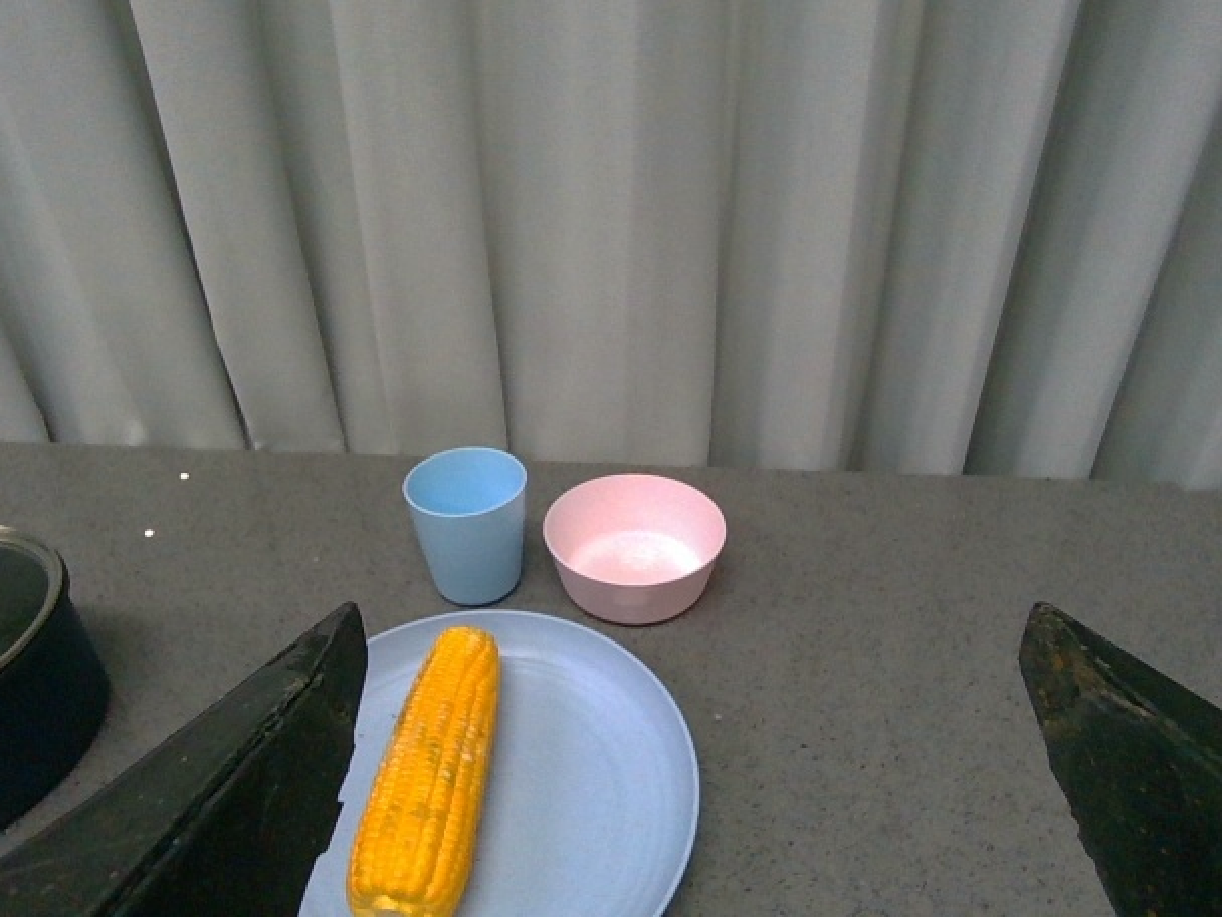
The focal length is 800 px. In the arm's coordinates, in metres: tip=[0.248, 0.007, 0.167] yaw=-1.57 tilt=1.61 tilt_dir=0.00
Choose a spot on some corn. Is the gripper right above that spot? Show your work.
Corn: at (431, 767)
Where the gripper would land: below the image
Error right in the image ~ -0.097 m
Error up in the image ~ 0.174 m
Image right, in the arm's axes = (cos(yaw), sin(yaw)) = (cos(-1.57), sin(-1.57)) = (0.001, -1.000)
Image up, in the arm's axes = (-sin(yaw), cos(yaw)) = (1.000, 0.001)
Move = error right * image right + error up * image up = -0.097 * (0.001, -1.000) + 0.174 * (1.000, 0.001) = (0.174, 0.097) m
New position = tip + move = (0.248, 0.007) + (0.174, 0.097) = (0.422, 0.104) m
Length of the move = sqrt(0.174**2 + 0.097**2) = 0.199 m
Lined up (within 0.02 m)? 0.199 >= 0.02, so no
